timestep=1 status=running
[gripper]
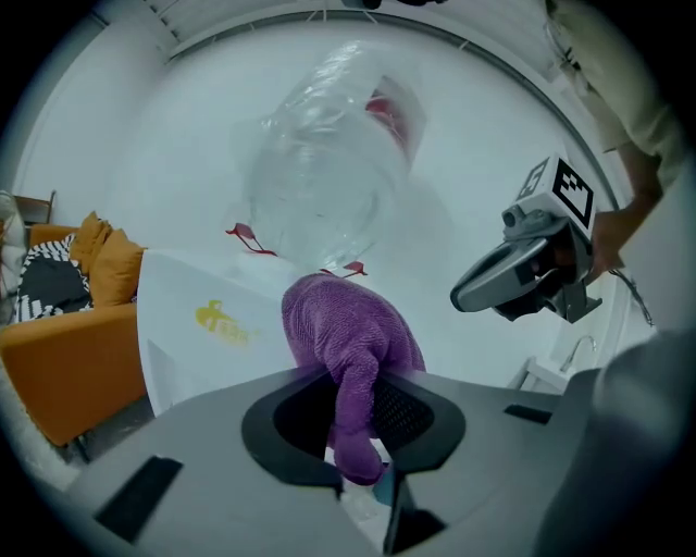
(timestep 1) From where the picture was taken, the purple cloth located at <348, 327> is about 0.09 m away.
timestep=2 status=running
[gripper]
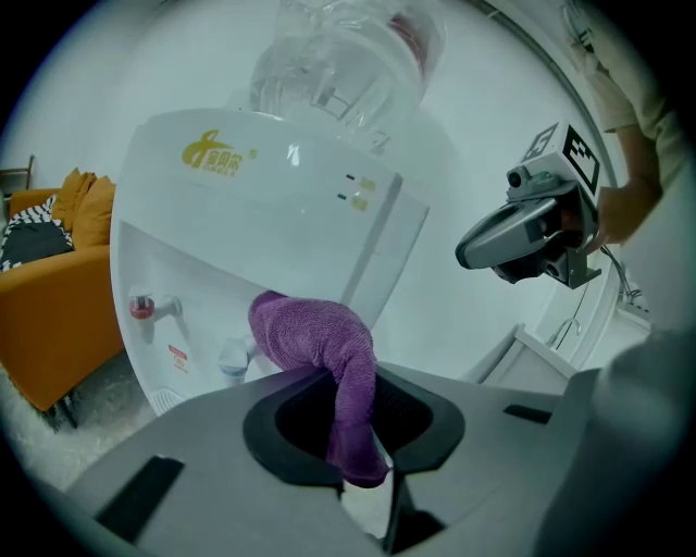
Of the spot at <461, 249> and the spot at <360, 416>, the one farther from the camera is the spot at <461, 249>.
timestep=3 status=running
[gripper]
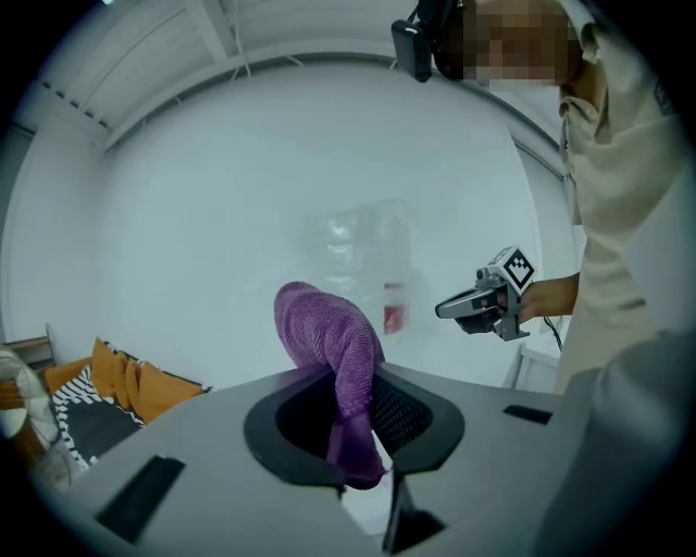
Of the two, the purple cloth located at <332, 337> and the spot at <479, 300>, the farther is the spot at <479, 300>.
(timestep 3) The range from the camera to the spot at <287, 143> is 0.65 m.
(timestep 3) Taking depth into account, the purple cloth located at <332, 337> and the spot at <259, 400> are 0.05 m apart.
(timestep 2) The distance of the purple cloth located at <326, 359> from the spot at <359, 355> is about 0.02 m.
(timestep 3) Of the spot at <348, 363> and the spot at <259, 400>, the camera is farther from the spot at <348, 363>.
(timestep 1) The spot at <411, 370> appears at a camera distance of 0.09 m.
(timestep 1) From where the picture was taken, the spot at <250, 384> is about 0.07 m away.
